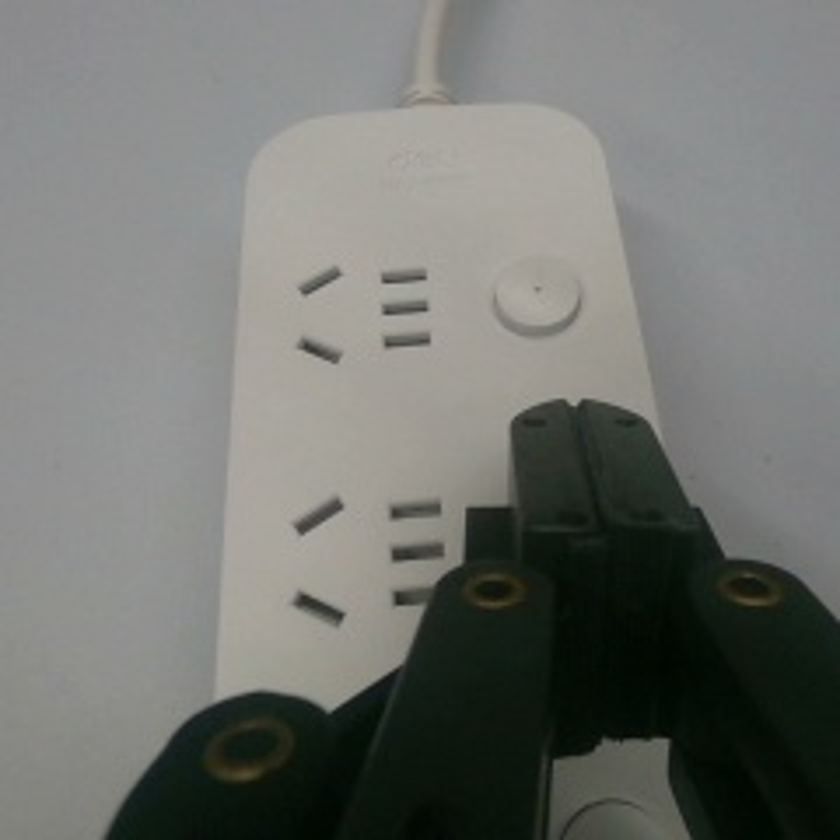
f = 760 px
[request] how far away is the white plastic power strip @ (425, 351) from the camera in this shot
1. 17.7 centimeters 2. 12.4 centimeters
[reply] 2. 12.4 centimeters
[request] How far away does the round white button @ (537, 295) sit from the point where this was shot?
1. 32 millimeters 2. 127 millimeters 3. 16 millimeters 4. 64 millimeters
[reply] 2. 127 millimeters
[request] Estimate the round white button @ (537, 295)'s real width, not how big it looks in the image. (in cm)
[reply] 1.4 centimeters.
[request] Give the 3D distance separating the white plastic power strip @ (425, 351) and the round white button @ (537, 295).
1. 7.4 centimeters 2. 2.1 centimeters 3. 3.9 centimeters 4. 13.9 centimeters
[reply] 2. 2.1 centimeters
